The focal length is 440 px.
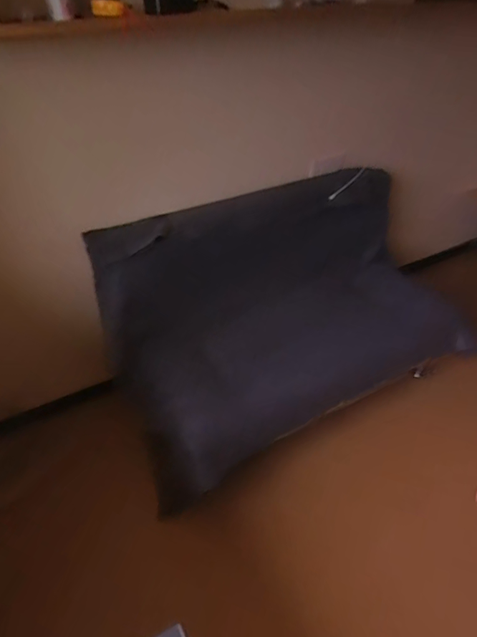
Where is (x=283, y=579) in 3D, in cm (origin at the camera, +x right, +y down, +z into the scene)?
(19.9, 113.9, 195.9)

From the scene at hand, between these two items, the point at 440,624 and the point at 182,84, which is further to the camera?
the point at 440,624

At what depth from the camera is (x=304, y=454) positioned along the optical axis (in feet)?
6.310

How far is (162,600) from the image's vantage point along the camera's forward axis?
194.0cm

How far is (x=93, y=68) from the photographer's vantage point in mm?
1250

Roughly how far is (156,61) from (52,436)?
143.0 cm

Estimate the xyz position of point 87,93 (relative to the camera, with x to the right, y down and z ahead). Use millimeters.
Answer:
(-472, -702, 1369)

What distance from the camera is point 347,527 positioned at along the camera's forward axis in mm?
1934

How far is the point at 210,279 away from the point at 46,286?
0.676 meters

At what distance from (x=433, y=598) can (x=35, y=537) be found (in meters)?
1.646

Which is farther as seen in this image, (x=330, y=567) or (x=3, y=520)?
(x=330, y=567)

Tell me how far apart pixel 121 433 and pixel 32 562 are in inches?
23.89

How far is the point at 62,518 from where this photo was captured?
74.06 inches

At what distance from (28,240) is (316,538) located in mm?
1725

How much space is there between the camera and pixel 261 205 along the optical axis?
1.722 m

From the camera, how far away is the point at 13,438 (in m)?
1.723

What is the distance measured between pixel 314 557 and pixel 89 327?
4.602 ft

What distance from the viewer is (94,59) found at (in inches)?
47.83

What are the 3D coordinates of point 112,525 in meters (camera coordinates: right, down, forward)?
(-0.549, 0.898, 1.942)

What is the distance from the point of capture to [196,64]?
1.319 meters

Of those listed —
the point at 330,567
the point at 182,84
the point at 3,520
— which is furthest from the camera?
the point at 330,567

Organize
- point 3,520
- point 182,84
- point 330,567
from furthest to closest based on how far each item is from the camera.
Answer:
point 330,567 → point 3,520 → point 182,84
